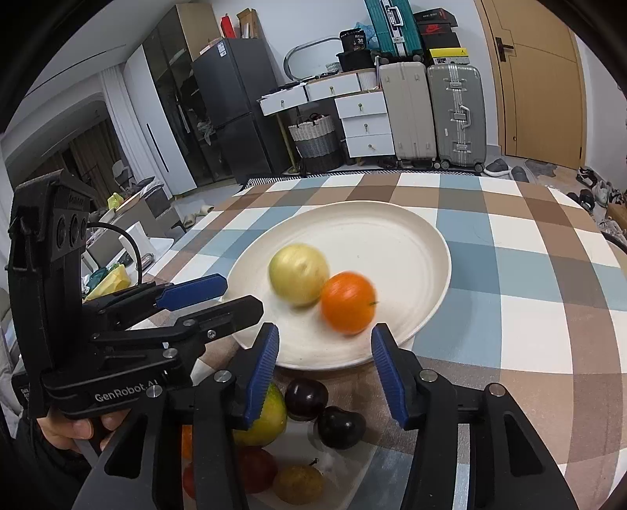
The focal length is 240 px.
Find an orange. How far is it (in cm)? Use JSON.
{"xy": [348, 302], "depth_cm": 15.1}
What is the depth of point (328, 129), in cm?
167.7
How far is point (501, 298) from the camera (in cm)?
15.1
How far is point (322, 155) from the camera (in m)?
1.78
